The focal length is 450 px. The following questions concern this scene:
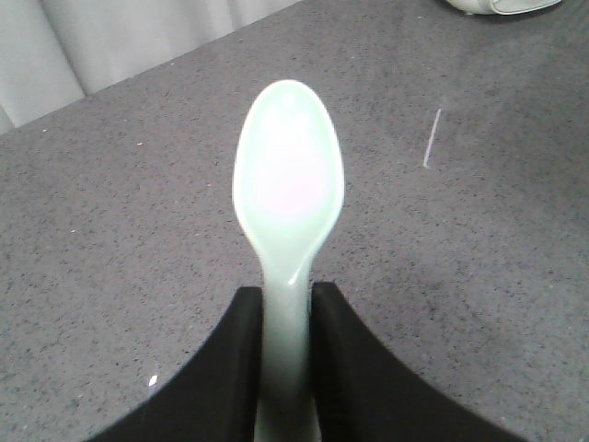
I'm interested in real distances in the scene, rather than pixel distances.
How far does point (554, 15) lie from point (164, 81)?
570 millimetres

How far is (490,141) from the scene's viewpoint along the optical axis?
531 millimetres

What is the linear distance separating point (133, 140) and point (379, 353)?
530 millimetres

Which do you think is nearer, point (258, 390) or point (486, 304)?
point (258, 390)

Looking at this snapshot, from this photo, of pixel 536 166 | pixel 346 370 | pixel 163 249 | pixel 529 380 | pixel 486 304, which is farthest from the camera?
pixel 536 166

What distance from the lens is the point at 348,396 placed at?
71 millimetres

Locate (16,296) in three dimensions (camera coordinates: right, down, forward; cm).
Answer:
(-26.0, 9.3, 44.5)

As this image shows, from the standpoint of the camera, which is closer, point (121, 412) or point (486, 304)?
point (121, 412)

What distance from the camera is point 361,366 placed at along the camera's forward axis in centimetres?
7.9

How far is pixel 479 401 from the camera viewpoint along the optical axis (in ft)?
1.208

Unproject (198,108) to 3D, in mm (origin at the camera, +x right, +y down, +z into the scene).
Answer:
(-110, -121, 592)

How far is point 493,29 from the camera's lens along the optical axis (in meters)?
0.653

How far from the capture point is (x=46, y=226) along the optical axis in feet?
1.617

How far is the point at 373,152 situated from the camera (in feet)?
1.744

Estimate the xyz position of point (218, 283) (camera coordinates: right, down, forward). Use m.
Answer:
(-0.062, 0.080, 0.439)

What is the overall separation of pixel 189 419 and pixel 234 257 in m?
0.395

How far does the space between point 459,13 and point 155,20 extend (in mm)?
440

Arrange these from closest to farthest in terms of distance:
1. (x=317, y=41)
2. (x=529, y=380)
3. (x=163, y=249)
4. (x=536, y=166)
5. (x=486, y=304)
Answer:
(x=529, y=380) → (x=486, y=304) → (x=163, y=249) → (x=536, y=166) → (x=317, y=41)

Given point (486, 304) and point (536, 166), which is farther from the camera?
point (536, 166)

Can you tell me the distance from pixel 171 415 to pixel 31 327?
431mm

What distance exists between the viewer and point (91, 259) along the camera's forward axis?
0.465 m

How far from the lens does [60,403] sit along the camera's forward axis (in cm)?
38.4

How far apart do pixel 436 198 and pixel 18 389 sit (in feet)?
1.431
